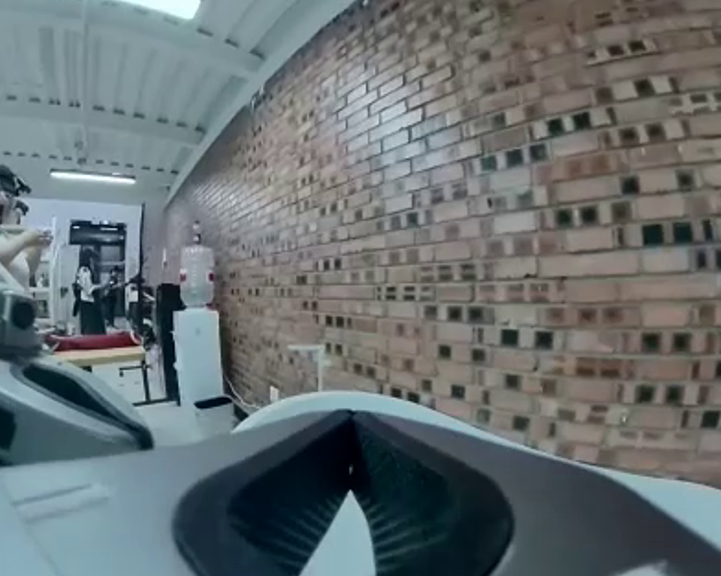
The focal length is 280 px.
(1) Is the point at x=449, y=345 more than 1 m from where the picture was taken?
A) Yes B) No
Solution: B
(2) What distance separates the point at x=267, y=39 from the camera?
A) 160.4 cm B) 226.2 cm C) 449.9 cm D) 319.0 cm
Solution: A
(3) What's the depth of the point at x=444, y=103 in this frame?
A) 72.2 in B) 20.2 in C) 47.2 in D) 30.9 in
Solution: D
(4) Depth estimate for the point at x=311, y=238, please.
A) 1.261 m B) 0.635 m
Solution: A
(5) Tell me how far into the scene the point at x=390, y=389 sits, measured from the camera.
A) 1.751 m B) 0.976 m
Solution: B
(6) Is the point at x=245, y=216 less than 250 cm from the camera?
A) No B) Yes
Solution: B
